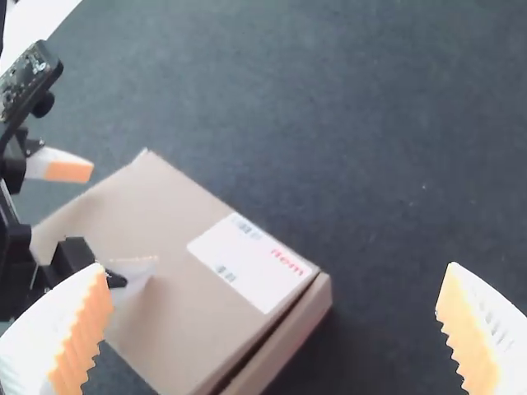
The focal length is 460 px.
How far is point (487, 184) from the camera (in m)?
0.38
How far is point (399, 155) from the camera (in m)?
0.41
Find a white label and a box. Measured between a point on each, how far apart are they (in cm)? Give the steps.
White label: at (236, 250), depth ≈ 29.1 cm
Box: at (231, 302), depth ≈ 27.7 cm
Offset across the image ≈ 3.1 cm
Depth offset = 29.1 − 27.7 = 1.4 cm
Straight-line distance = √(offset across the image² + depth offset²) = √(3.1² + 1.4²) = 3.4 cm
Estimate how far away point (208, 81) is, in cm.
48.7
